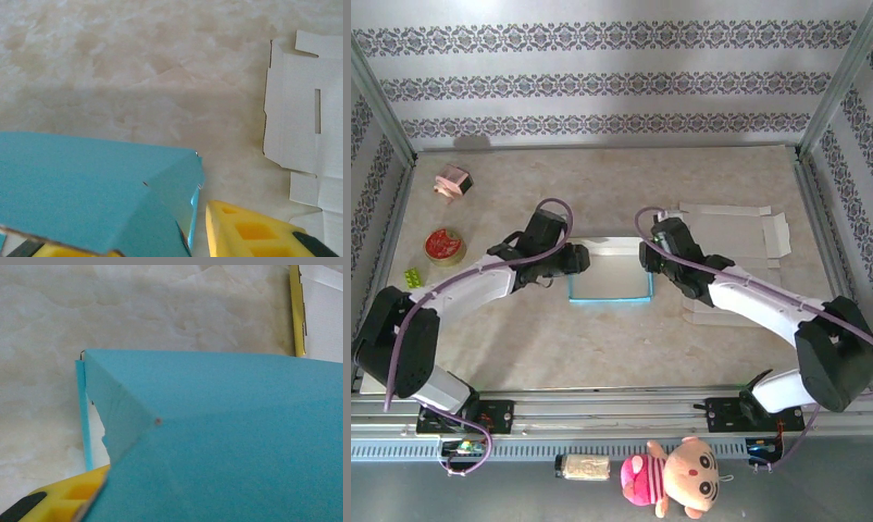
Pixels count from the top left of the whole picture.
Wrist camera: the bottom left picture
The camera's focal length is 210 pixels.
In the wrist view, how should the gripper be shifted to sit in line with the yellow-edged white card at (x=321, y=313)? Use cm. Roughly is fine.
Adjust 24 centimeters right and 4 centimeters up.

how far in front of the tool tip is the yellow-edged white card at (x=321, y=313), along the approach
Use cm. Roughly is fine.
Around 28 centimeters to go.

